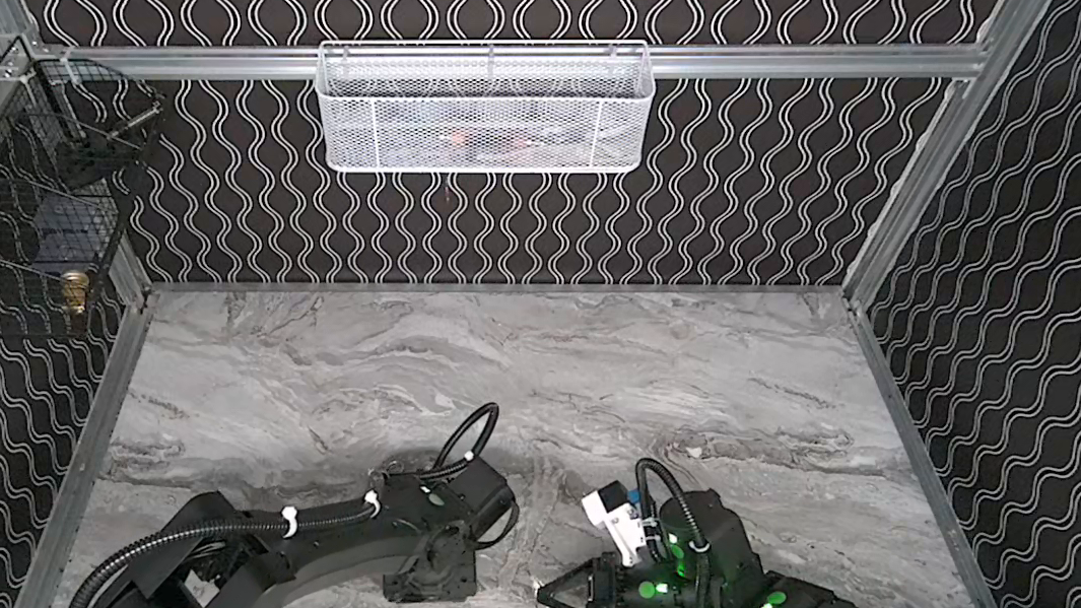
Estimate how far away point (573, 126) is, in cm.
96.5
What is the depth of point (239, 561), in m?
0.51
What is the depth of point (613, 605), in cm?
70.7
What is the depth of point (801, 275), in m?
1.24
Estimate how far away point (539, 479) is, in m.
1.01
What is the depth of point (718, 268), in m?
1.23
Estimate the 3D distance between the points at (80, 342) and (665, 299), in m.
0.89
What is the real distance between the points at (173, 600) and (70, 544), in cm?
56.0
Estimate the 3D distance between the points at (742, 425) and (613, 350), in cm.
21.4
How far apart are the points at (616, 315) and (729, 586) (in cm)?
61.2
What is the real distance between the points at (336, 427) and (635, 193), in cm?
56.3
